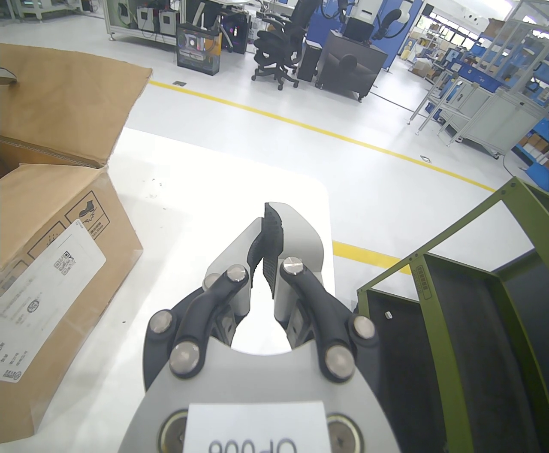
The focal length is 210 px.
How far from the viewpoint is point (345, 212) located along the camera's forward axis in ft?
4.540

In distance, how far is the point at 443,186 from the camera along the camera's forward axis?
1.923 metres

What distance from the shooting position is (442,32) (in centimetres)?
402.1

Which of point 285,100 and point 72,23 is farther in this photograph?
point 72,23

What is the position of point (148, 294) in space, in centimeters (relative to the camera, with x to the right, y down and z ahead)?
(-16.0, 10.2, 28.2)

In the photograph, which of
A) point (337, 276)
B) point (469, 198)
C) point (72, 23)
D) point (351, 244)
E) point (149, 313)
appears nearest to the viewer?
point (149, 313)

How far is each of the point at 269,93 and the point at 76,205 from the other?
2662mm

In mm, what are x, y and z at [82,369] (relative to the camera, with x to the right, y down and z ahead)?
(-202, 166, 214)

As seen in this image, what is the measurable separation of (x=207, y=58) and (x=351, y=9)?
202.9cm

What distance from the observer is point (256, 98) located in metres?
2.228

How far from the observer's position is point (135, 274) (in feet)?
0.965

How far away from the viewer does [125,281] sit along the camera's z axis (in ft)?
0.936

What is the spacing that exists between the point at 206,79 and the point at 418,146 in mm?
2651

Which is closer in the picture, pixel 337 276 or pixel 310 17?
pixel 337 276

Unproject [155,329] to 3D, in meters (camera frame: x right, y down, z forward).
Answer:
(-0.037, 0.037, 0.068)

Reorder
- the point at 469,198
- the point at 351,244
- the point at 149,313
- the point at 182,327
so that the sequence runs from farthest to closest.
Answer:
the point at 469,198
the point at 351,244
the point at 149,313
the point at 182,327

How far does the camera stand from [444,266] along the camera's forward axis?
0.645m

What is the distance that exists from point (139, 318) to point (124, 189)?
243 mm

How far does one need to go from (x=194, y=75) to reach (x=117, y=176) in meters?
2.497

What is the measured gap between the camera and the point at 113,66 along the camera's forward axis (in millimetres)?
186

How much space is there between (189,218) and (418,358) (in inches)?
38.71

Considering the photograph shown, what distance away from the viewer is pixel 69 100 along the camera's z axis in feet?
0.611

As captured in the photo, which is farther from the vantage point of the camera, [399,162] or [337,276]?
[399,162]
